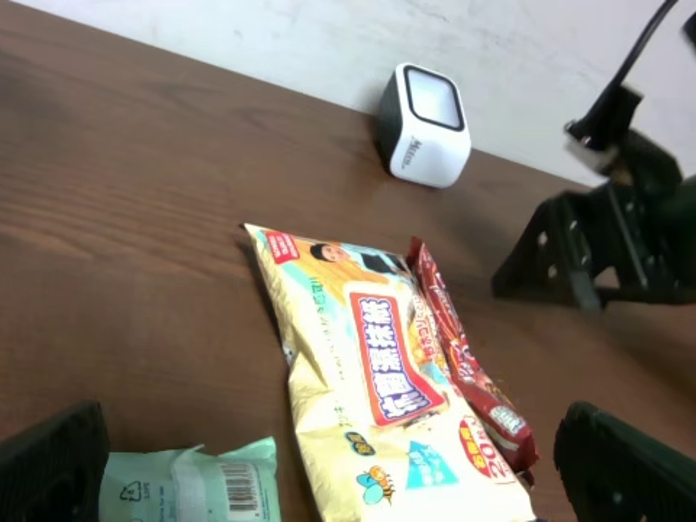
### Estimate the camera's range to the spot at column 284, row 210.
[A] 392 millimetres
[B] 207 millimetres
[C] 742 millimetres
A

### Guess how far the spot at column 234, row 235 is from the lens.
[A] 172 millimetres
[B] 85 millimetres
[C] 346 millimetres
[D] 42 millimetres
C

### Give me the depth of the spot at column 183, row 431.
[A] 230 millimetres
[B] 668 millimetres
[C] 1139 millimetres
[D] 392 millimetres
A

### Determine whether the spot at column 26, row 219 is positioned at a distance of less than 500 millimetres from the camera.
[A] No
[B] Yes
B

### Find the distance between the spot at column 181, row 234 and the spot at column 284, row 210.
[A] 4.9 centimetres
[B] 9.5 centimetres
B

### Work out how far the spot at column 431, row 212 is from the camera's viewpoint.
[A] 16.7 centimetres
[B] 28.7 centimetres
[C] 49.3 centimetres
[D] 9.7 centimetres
C

